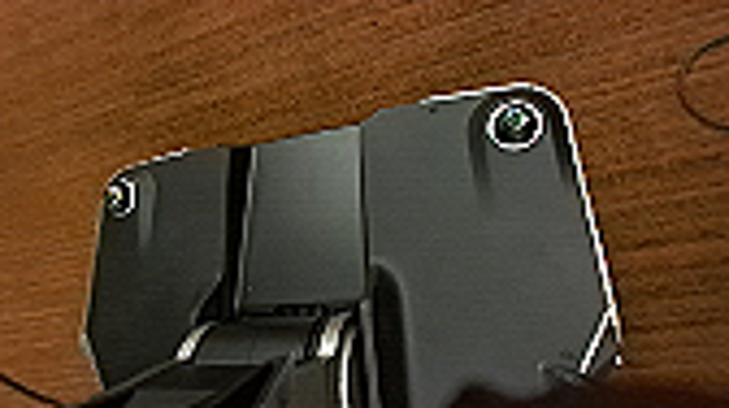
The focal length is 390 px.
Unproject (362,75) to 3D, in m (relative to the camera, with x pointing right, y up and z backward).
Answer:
(-0.002, 0.238, -0.727)

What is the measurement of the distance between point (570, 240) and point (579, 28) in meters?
0.295

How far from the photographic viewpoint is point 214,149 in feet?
1.775

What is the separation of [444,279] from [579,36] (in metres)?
0.375

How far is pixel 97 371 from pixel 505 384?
0.519 metres

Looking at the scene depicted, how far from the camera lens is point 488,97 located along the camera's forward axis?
434mm

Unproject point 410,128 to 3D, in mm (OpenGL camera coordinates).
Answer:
(54, 88, -454)

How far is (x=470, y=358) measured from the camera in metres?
0.388

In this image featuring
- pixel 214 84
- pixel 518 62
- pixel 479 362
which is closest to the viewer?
pixel 479 362

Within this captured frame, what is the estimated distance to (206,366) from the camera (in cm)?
35.9

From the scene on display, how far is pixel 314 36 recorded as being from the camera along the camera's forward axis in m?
0.764

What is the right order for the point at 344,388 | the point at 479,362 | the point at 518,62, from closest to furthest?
1. the point at 344,388
2. the point at 479,362
3. the point at 518,62

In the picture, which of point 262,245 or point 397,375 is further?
point 262,245

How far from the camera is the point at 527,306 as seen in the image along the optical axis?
0.386 meters

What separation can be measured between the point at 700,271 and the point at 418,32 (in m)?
0.542

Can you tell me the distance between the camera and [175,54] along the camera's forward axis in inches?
33.59

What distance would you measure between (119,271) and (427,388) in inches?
17.38

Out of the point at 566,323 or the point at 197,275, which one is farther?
the point at 197,275

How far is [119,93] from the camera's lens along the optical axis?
858mm

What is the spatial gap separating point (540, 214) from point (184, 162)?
18.27 inches

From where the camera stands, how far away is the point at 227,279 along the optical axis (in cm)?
49.4

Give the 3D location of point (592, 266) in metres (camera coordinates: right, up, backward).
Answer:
(0.219, -0.061, -0.375)

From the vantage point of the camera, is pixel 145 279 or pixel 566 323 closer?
pixel 566 323
